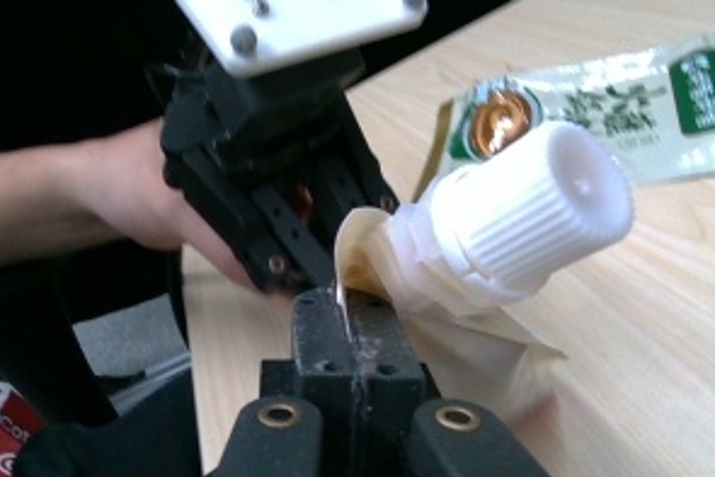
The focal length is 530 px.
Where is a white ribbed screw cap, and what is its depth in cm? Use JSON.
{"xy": [534, 211], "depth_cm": 8.0}
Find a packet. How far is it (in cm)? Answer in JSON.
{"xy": [687, 102], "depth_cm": 27.0}
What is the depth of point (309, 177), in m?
0.20
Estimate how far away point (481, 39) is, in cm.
45.3
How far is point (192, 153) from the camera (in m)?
0.19
